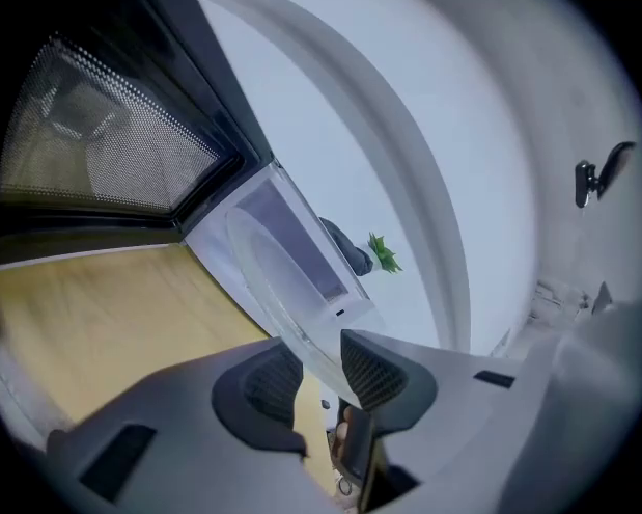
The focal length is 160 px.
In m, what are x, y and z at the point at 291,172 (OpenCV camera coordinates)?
(-0.107, -0.312, 0.536)

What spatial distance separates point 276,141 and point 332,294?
57.2 cm

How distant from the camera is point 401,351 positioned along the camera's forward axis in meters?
0.074

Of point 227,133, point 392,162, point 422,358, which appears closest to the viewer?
point 422,358

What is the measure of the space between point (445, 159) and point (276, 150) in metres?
0.628

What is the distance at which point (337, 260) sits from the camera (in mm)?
304

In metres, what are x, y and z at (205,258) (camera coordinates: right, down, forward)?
(-0.230, 0.002, 0.272)

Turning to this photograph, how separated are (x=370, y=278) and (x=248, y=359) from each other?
0.670 meters

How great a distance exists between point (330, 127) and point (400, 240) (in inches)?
21.89

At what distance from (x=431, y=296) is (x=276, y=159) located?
96.2 cm

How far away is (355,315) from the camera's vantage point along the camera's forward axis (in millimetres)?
323

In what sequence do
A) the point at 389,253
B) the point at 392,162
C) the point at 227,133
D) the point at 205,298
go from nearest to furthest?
the point at 227,133, the point at 205,298, the point at 389,253, the point at 392,162

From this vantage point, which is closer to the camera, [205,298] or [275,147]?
[205,298]

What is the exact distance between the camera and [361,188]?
58.1 centimetres

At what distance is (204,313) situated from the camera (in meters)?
0.235

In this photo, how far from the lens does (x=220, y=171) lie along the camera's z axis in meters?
0.185

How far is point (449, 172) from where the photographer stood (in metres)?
0.446

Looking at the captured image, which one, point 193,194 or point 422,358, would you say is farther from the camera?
point 193,194

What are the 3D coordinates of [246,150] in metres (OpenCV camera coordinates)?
(-0.095, -0.137, 0.167)

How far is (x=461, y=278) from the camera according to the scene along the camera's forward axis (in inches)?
24.80

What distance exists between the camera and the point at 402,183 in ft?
1.953

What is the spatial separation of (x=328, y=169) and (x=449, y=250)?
0.660 meters

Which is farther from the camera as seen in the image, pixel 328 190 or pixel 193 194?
pixel 328 190
